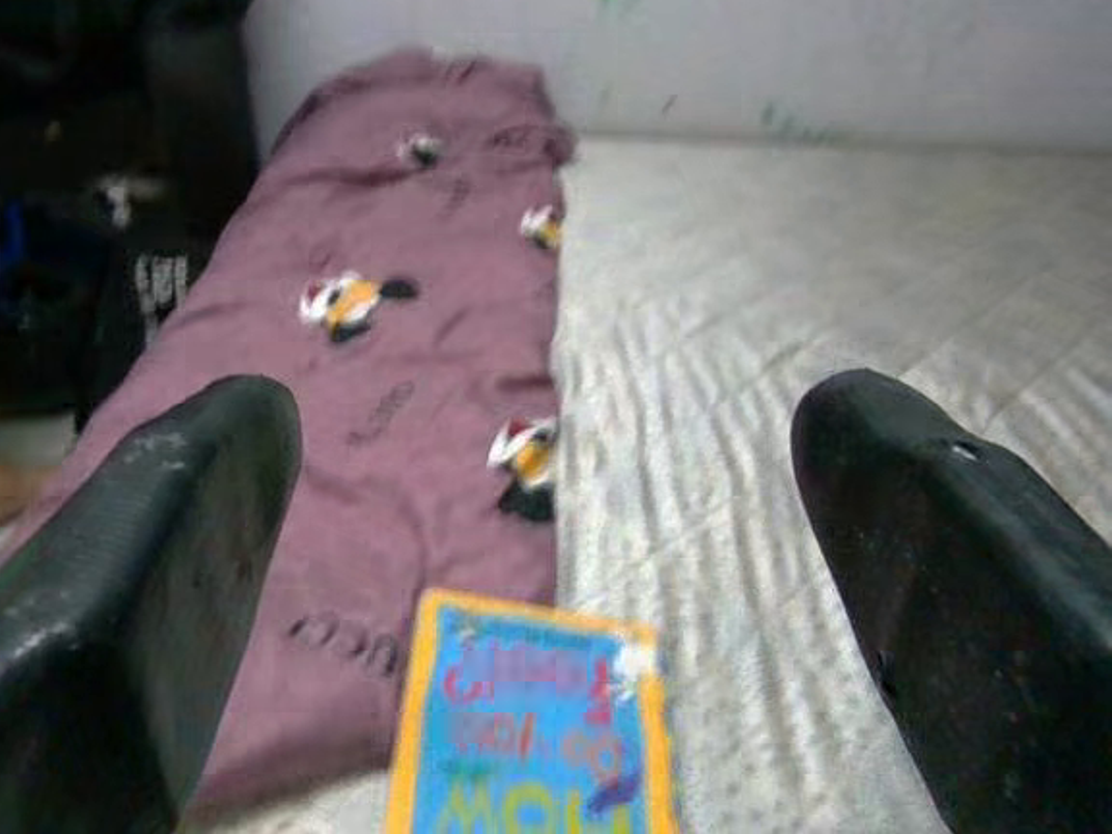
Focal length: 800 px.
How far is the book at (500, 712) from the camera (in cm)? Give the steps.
Actual size: about 15.4 cm
Endpoints: (402, 712), (663, 712)
Size in the image = 663 - 402 = 261 px
Depth = focal length * actual size / size in the image = 800 * 15.4 / 261 = 47.2 cm
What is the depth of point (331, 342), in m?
0.812
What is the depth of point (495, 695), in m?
0.458
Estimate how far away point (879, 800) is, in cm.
43.8
